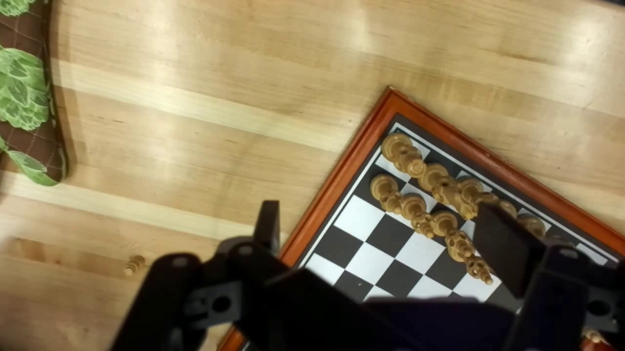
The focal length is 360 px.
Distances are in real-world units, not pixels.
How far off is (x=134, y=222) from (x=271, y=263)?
359mm

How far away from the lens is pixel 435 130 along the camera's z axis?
36.0 cm

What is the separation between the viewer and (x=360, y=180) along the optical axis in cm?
37.2

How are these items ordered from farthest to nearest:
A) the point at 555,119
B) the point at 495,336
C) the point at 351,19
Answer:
the point at 555,119, the point at 351,19, the point at 495,336

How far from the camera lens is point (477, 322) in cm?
8.7

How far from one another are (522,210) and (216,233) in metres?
0.334

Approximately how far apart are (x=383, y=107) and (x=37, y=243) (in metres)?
0.424

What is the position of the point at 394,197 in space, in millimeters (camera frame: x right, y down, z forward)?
(72, 19, 322)

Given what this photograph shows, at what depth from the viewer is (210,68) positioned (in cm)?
36.2

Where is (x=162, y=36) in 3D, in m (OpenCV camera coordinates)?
(-0.149, -0.139, 0.354)

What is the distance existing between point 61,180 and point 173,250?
0.140 meters

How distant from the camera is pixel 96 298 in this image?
1.444ft

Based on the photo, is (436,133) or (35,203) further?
(35,203)

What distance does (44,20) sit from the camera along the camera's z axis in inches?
13.49

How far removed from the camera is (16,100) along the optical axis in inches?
13.84

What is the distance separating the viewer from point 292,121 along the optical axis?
37.4cm

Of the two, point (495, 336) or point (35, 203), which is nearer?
point (495, 336)

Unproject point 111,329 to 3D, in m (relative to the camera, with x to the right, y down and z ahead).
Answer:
(-0.256, 0.194, 0.453)

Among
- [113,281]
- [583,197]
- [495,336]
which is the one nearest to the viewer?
[495,336]

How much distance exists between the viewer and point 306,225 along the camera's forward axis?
395 mm

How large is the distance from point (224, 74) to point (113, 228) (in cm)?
22.1

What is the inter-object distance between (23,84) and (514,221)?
1.408 ft

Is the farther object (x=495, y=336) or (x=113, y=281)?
(x=113, y=281)
